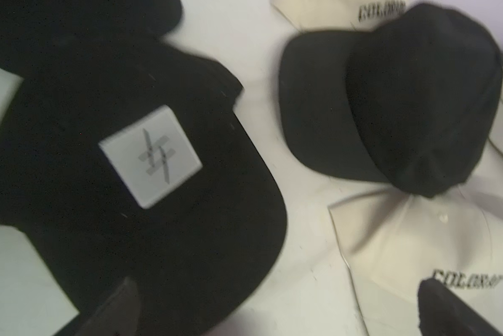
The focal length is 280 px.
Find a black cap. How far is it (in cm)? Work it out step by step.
Pixel: (389, 96)
Edges: (280, 67), (494, 114)
Apparent size = √((494 - 280)² + (114 - 67)²) = 219 px
True size ≈ 20.8 cm
Depth = focal length · true size / apparent size = 280 · 20.8 / 219 = 26.6 cm
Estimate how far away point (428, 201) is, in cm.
29.4
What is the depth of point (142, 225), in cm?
19.7
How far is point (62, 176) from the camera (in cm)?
17.2
